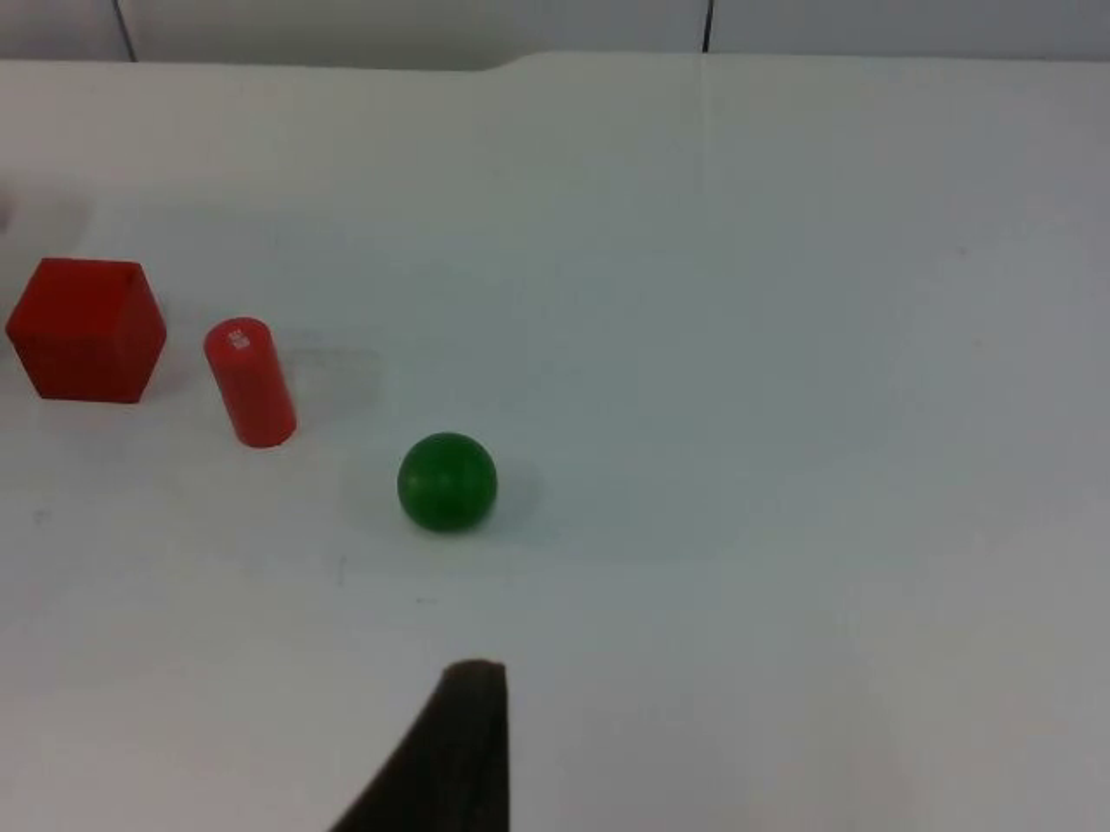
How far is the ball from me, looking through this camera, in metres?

0.450 metres

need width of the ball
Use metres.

0.043 metres

